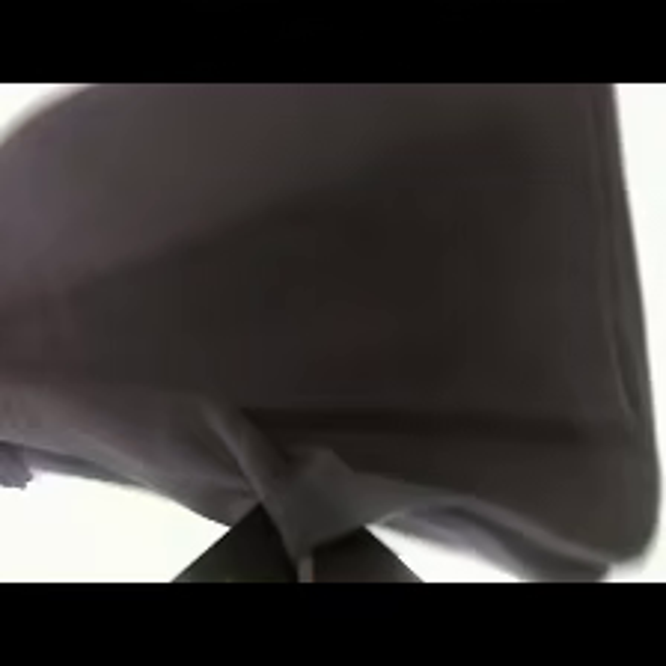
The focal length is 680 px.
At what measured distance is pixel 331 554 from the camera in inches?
5.66

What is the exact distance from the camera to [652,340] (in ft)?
0.64

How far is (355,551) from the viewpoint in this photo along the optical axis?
0.14 metres

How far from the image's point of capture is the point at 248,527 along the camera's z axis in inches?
6.22

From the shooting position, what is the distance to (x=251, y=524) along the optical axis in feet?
0.52

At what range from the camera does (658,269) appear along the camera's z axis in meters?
0.19
